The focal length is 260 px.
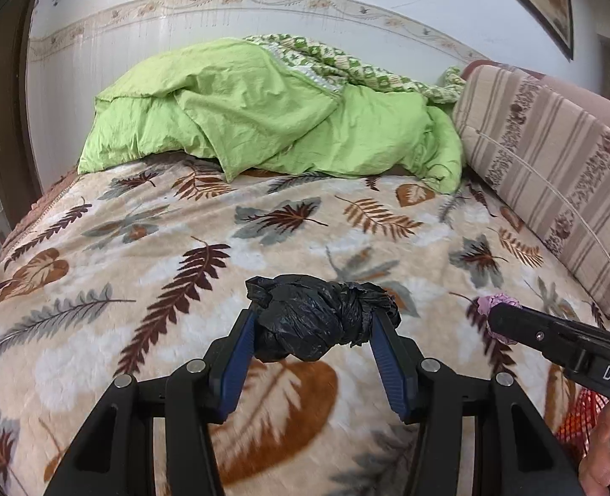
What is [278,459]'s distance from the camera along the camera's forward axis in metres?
0.145

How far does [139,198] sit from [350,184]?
0.449 metres

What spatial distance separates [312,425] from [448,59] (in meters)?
1.329

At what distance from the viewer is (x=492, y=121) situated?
1.701 ft

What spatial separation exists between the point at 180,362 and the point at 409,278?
0.296 meters

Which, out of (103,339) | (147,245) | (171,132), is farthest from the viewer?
(171,132)

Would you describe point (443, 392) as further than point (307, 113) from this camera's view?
No

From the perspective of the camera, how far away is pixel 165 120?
0.449 meters

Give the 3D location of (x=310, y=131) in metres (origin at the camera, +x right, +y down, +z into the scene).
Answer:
(0.011, -0.280, 0.581)

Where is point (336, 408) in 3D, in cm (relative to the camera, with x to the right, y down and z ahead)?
(2.5, 13.4, 18.7)

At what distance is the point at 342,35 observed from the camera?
695mm

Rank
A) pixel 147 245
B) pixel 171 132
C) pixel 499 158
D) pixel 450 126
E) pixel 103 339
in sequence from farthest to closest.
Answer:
pixel 450 126
pixel 499 158
pixel 171 132
pixel 147 245
pixel 103 339

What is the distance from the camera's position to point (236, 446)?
0.149 meters

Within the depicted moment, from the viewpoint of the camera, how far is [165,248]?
0.321 m

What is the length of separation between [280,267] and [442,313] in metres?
0.215

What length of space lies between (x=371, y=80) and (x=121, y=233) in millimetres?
783

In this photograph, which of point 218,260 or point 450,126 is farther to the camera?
point 450,126

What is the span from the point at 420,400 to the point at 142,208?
48.3 cm

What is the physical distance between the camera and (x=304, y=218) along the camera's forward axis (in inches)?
17.12

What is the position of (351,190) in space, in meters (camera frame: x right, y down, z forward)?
(0.099, -0.125, 0.548)

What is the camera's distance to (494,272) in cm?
35.7

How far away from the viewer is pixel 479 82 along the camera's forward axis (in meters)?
0.513

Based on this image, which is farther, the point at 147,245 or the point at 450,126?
the point at 450,126
